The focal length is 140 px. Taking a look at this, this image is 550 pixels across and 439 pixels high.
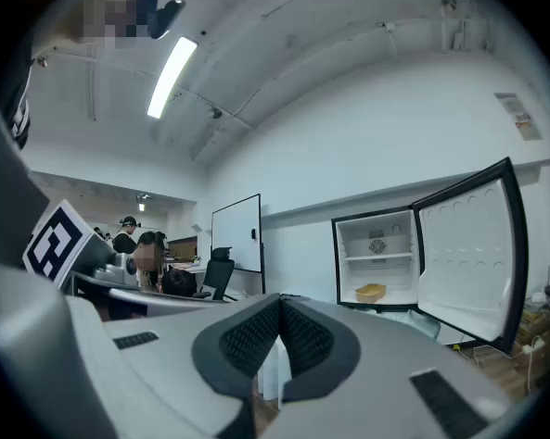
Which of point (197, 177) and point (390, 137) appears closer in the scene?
point (390, 137)

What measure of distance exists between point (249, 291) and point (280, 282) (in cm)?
61.5

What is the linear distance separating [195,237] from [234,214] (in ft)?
6.34

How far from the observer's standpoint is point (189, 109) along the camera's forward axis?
5.865 ft

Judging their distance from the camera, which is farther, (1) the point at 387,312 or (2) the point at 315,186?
(2) the point at 315,186

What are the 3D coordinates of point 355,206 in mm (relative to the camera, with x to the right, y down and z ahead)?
(725, -117, 1153)

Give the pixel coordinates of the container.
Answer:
(369, 293)

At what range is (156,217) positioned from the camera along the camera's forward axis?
4102 millimetres

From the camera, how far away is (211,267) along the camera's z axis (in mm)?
1556

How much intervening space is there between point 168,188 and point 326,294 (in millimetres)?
3280

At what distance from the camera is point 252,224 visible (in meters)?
1.64

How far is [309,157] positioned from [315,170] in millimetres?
189

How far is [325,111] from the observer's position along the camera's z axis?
1.33 metres

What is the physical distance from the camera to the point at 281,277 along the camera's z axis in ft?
5.25

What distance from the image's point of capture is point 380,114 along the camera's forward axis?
0.93m

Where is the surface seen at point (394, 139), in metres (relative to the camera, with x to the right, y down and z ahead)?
(0.992, -0.684, 0.862)

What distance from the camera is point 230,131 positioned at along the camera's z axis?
2.30 metres

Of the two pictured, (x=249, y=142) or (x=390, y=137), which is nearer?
(x=390, y=137)
